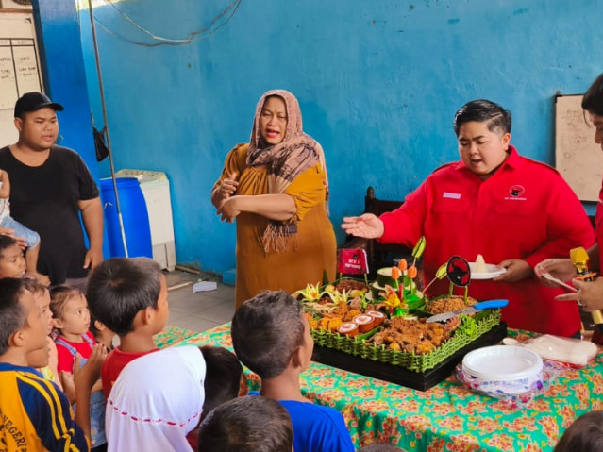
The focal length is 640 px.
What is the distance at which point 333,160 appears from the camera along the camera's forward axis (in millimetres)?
5297

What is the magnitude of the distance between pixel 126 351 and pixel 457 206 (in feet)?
5.11

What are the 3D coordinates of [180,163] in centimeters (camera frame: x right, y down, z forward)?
(-128, -66, 680)

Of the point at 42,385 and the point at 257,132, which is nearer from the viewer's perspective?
the point at 42,385

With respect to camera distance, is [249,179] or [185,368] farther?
[249,179]

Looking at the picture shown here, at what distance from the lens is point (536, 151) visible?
4107mm

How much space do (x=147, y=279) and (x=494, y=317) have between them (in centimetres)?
121

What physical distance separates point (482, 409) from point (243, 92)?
15.1 ft

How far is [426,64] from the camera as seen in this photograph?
4.52 m

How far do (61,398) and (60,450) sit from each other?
149 mm

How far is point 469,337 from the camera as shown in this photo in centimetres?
216

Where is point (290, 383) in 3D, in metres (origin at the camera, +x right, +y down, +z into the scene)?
(-0.03, 0.41, 1.67)

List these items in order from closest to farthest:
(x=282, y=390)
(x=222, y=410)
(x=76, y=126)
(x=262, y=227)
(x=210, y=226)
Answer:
(x=222, y=410), (x=282, y=390), (x=262, y=227), (x=76, y=126), (x=210, y=226)

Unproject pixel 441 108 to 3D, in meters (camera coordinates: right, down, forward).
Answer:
(0.97, -0.82, 4.48)

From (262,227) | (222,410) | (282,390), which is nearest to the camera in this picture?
(222,410)

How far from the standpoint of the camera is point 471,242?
9.11 ft

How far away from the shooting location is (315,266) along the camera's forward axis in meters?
3.45

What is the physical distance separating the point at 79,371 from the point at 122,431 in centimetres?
67

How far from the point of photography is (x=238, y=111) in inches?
238

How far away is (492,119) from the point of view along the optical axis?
8.63ft

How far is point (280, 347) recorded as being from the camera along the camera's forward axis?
1648 mm

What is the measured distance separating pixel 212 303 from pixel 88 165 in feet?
6.68

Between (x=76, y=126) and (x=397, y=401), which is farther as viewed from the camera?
(x=76, y=126)
